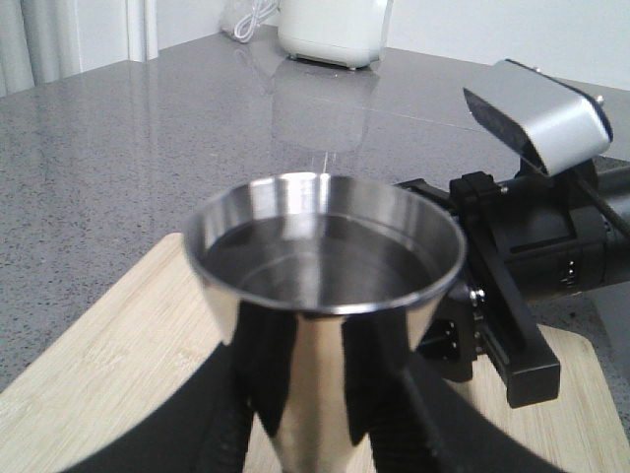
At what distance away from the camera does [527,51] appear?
1.177 meters

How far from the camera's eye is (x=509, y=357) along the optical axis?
0.611 ft

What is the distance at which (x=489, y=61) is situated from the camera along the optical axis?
1203mm

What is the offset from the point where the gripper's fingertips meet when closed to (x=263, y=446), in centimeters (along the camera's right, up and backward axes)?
(-2.2, -6.4, -9.0)

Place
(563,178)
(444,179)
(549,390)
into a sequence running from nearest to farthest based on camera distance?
1. (549,390)
2. (563,178)
3. (444,179)

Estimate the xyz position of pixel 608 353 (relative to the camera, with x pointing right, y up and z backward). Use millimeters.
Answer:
(188, -88, -315)

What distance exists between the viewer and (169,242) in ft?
1.059

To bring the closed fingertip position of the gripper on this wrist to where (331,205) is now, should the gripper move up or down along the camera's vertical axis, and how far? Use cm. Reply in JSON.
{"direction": "up", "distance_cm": 3.5}

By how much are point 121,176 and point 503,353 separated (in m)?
0.359

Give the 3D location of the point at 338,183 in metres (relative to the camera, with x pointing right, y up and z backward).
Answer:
(0.005, 0.007, -0.102)

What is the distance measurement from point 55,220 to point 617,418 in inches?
14.73

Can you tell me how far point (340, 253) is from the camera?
0.105 metres

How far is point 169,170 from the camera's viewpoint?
1.504ft

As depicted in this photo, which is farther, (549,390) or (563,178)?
(563,178)

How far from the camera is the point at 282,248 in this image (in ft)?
0.341

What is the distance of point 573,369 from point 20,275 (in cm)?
32.9

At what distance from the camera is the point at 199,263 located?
0.243 feet

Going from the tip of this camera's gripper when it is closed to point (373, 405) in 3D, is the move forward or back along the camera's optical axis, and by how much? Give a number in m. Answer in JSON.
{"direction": "back", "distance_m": 0.028}

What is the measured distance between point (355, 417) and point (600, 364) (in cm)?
28.2

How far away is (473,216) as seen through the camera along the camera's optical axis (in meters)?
0.227

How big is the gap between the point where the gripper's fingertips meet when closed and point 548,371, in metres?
0.112

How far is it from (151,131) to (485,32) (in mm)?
936

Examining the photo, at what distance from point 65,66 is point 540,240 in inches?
26.34

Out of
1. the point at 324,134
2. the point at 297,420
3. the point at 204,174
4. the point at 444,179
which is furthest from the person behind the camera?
the point at 324,134

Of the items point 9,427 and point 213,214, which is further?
point 9,427

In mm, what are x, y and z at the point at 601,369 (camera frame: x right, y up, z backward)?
(176, -93, -301)

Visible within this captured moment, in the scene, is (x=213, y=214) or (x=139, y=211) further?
(x=139, y=211)
